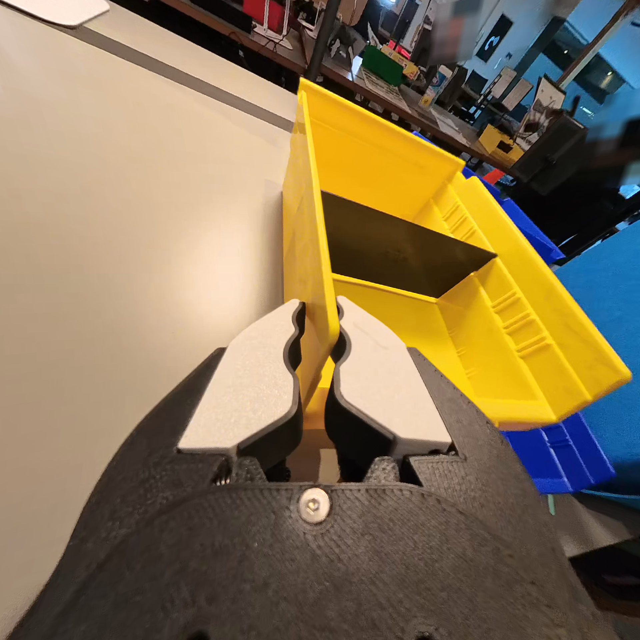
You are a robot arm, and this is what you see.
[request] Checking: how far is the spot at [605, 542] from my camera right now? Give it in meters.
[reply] The spot at [605, 542] lies at roughly 0.382m from the camera.
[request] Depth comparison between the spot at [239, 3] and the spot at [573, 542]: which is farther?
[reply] In this photo, of the spot at [239, 3] and the spot at [573, 542], the more distant one is the spot at [239, 3].
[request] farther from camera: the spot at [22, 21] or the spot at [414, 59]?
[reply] Between the spot at [414, 59] and the spot at [22, 21], the one that lies farther from the camera is the spot at [414, 59].
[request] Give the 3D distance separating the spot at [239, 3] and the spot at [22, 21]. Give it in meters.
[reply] From the spot at [239, 3] to the spot at [22, 21] it is 1.653m.
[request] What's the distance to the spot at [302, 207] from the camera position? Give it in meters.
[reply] The depth of the spot at [302, 207] is 0.181m.
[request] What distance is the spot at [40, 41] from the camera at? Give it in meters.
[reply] From where the picture was taken, the spot at [40, 41] is about 0.290m away.
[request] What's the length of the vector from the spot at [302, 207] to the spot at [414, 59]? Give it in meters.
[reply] Measured in 3D, the distance from the spot at [302, 207] to the spot at [414, 59] is 3.905m.
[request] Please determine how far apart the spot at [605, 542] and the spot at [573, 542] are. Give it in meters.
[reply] Straight-line distance, the spot at [605, 542] to the spot at [573, 542]: 0.072m.
